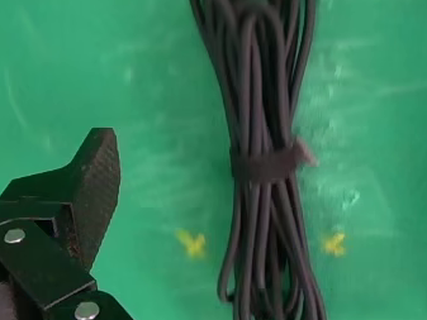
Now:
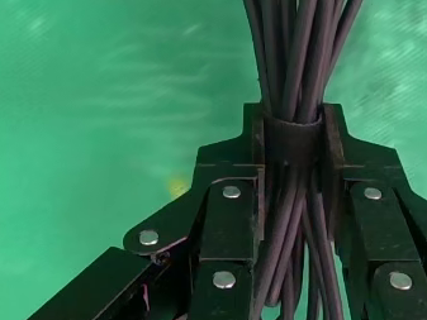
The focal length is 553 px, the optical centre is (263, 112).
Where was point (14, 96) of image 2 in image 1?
hidden
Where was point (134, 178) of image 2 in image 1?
[147, 239]
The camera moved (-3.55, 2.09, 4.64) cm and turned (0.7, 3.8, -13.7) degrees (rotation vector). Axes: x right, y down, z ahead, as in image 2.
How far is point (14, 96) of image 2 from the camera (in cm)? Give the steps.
In image 1: hidden, so can't triangulate
Estimated depth: about 19.7 cm
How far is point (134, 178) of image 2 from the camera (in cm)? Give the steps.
In image 1: (147, 239)
Lens distortion: small
Without the rotation = (147, 239) rotated by (-0.7, -3.8, 13.7) degrees = (80, 212)
Disparity in x = 80 - 134 = -54 px
Pixels from centre = 80 - 263 = -183 px
Depth = (focal length * move right - pixels from centre * move ahead) / disparity = (553 * (-3.55) - (-183) * 4.64) / (-54) = (-1963.15 - (-849.12)) / (-54) = -1114.03 / (-54) = 20.6 cm
